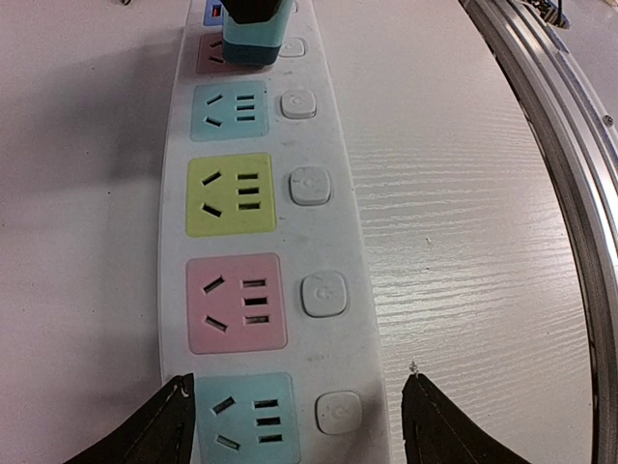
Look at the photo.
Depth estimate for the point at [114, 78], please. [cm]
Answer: 17.8 cm
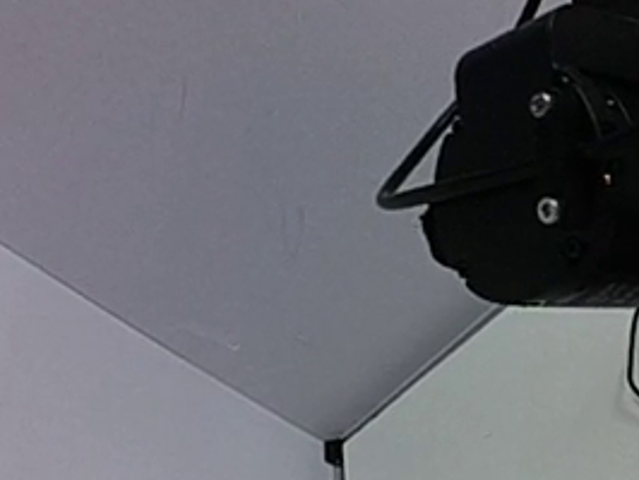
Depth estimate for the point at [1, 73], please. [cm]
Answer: 72.6 cm
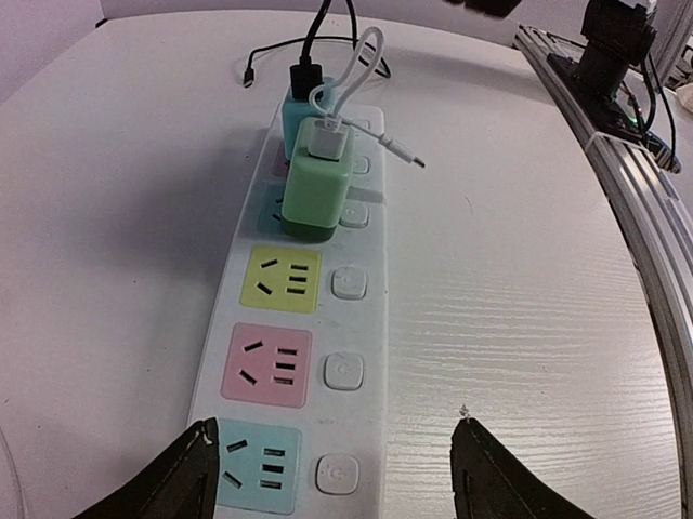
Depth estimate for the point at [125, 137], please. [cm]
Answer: 27.2 cm
